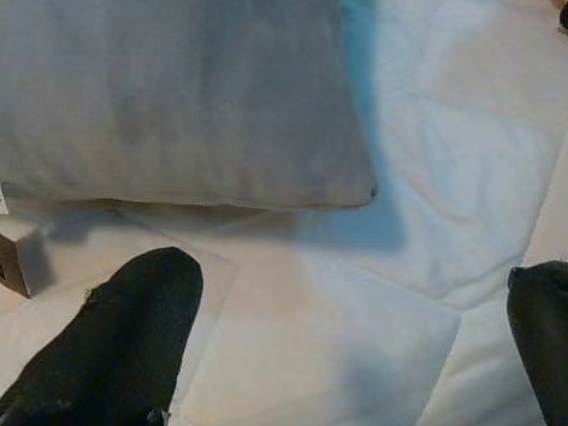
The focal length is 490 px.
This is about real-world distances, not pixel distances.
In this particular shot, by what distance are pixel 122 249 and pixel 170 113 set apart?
125 mm

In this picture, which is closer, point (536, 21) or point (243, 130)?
point (243, 130)

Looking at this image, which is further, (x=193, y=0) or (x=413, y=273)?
(x=413, y=273)

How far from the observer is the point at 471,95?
27.6cm

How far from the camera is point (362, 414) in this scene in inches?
9.89

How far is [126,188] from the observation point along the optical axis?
0.701ft

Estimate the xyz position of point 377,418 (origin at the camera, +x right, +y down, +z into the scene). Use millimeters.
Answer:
(50, 109, 252)

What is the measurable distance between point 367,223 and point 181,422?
5.60 inches

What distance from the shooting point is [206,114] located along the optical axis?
0.186 metres

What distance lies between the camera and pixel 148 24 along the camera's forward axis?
18.1 cm

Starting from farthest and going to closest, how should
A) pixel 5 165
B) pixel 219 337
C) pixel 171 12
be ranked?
pixel 219 337
pixel 5 165
pixel 171 12

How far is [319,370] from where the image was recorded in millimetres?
249

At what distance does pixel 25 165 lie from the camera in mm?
215

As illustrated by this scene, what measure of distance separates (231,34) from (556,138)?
18.6 cm

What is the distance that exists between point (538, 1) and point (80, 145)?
0.267 metres

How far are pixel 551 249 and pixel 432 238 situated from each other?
6.3cm

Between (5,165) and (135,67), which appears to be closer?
(135,67)

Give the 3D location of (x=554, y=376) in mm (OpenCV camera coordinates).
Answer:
(46, 28, 80)

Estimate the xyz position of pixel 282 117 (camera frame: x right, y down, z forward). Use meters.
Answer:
(-0.001, -0.036, 0.189)

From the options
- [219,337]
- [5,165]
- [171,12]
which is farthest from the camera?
[219,337]

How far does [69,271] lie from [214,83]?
0.164m

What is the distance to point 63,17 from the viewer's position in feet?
0.614

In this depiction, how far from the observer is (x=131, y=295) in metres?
0.079
